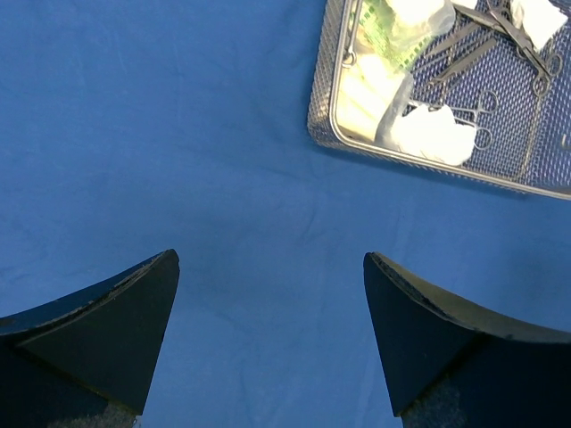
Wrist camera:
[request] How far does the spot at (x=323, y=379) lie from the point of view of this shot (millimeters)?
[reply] 405
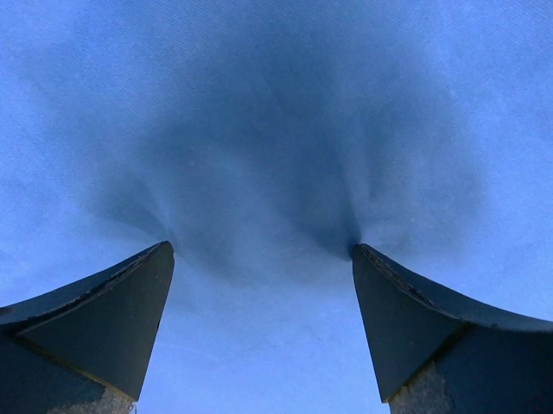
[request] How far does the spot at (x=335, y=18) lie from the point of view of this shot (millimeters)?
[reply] 106
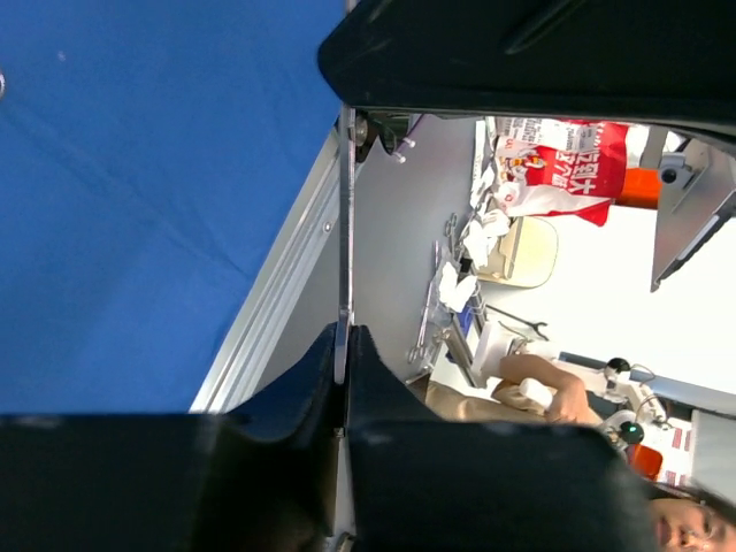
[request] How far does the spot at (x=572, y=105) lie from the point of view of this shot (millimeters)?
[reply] 80
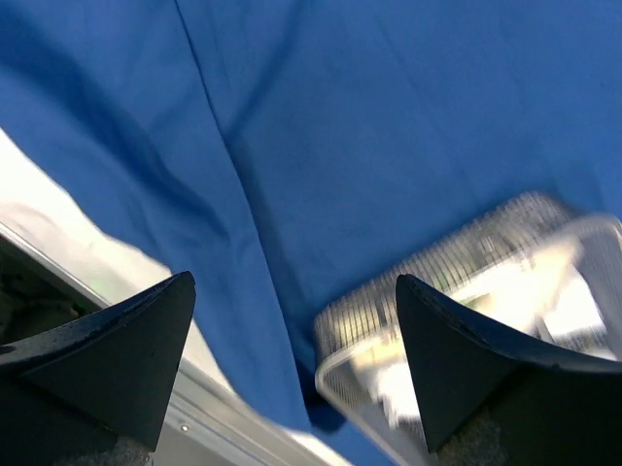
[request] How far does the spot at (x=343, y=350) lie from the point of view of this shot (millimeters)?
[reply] 304
